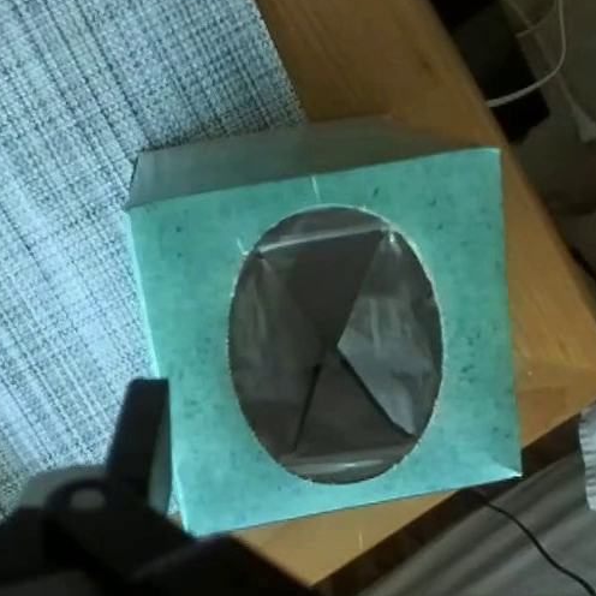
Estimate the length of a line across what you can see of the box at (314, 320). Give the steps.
Physical span ≈ 10.7 cm
Edge pixels: (151, 346), (504, 290)
Span in the image = sqrt((504 - 151)^2 + (346 - 290)^2) = 357 px
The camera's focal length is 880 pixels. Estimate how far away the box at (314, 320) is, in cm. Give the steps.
Distance = focal length * physical span / span in the image = 880 * 10.7 / 357 = 26.4 cm
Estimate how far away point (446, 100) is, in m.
0.385
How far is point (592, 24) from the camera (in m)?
1.019
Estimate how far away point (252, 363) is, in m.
0.267
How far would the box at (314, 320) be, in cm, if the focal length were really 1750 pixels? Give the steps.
Distance = focal length * physical span / span in the image = 1750 * 10.7 / 357 = 52.5 cm
